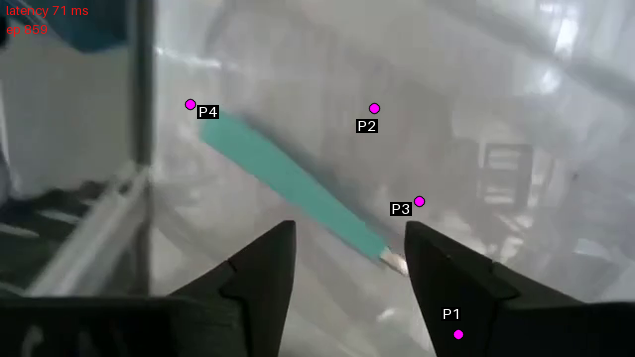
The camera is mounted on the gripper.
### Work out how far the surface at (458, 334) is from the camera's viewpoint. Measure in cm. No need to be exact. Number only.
7

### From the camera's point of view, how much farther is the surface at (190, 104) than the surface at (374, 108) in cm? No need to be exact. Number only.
3

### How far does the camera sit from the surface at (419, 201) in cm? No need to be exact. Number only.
16

